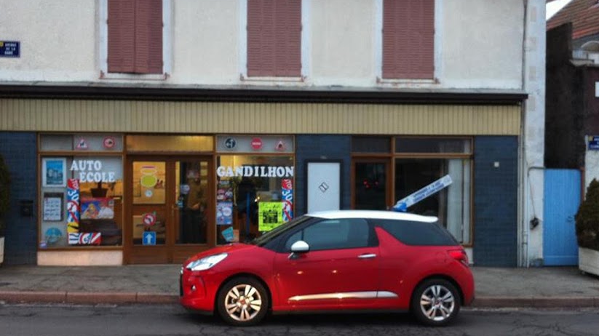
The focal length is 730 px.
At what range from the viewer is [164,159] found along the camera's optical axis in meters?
14.6

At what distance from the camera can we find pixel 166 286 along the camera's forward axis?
39.9ft

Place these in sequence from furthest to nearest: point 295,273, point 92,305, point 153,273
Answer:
1. point 153,273
2. point 92,305
3. point 295,273

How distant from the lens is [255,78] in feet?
47.6

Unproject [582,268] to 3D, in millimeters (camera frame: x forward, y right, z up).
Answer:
(14133, 5521, -1951)

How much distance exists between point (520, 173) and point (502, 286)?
324 centimetres

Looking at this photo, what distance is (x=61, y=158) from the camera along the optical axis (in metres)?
14.3

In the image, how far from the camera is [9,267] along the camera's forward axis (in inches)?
547

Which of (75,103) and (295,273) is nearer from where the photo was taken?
(295,273)

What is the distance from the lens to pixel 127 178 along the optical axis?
14.4 meters

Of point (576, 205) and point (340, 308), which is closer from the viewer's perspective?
point (340, 308)

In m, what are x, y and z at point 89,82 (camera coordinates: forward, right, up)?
(14.13, -4.06, 1.65)

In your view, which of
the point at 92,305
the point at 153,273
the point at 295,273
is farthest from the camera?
the point at 153,273

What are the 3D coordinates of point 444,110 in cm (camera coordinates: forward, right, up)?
(1489, 296, 118)

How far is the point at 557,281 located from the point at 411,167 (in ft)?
11.9

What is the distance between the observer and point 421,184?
15179 mm

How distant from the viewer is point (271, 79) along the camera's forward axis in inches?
573

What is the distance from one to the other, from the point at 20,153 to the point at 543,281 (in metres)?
10.2

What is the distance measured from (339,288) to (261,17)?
6.85m

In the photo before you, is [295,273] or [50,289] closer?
[295,273]

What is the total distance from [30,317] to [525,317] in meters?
7.12

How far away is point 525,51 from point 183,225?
790cm

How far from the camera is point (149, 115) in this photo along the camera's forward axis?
46.8 feet
